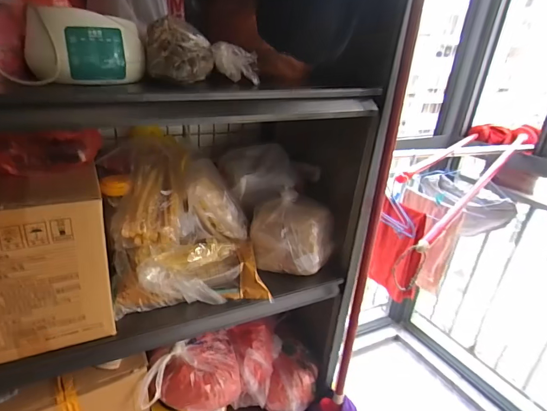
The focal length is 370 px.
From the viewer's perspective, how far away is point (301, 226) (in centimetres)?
85.8

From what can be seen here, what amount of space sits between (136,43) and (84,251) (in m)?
0.348

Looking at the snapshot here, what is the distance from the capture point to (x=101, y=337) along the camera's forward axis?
2.150 ft

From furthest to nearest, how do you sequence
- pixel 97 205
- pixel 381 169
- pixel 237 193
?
pixel 237 193 → pixel 381 169 → pixel 97 205

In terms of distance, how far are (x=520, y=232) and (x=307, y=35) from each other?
51.17 inches

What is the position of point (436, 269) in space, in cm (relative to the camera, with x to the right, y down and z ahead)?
(56.7, 22.7, 136.9)

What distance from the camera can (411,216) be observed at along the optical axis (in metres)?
1.177

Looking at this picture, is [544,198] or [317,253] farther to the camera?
[544,198]

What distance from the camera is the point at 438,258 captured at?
4.441ft

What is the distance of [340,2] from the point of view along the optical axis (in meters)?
0.488

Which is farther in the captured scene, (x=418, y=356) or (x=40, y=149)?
(x=418, y=356)

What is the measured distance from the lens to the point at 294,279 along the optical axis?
0.967 meters

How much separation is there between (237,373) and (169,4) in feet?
2.843

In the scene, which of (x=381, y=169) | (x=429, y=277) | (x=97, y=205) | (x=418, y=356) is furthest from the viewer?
(x=418, y=356)

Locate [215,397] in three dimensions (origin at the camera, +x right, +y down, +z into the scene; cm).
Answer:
(-14.3, 46.4, 87.2)

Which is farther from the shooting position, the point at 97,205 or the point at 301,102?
the point at 301,102

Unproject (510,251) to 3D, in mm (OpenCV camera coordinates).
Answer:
(919, 181, 1560)

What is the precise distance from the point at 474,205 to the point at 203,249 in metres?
0.978

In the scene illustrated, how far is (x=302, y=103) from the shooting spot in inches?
26.27

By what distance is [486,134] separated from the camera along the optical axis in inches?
58.61

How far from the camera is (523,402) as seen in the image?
5.151 feet

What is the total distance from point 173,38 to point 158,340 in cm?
69.0

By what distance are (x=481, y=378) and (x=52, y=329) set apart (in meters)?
1.759
